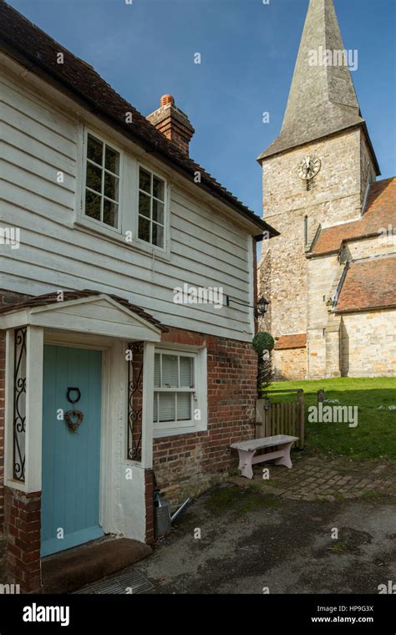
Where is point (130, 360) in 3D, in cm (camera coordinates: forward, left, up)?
(531, 88, -56)

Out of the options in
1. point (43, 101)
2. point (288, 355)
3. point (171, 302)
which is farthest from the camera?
point (288, 355)

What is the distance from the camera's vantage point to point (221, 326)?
294 inches

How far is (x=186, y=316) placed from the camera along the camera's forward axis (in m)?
6.62

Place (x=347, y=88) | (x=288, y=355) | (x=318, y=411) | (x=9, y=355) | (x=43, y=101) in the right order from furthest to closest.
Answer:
(x=347, y=88) > (x=288, y=355) > (x=318, y=411) > (x=43, y=101) > (x=9, y=355)

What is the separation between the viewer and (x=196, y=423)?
6820 millimetres

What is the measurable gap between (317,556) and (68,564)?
8.82 ft

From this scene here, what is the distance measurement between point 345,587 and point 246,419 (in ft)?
13.6

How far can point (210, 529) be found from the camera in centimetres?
537

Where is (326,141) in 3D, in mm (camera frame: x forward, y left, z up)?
(30547, -9621, 13194)

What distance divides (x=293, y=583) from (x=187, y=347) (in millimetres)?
3652

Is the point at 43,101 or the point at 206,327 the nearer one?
the point at 43,101

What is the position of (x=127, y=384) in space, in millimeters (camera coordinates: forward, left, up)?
(5293, 918, -874)

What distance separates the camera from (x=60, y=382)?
15.6ft

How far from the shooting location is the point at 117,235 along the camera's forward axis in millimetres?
5441

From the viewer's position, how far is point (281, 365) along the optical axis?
27.2 metres

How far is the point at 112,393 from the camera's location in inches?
210

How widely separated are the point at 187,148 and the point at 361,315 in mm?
16531

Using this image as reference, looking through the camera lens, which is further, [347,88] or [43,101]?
[347,88]

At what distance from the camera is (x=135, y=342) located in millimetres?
5270

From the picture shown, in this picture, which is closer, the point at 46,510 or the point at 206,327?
the point at 46,510

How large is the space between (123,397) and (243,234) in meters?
4.68

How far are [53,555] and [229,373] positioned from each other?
4.11 meters
